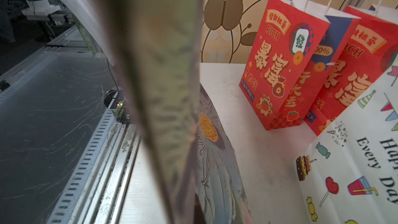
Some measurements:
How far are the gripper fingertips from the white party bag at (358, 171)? 0.261 meters
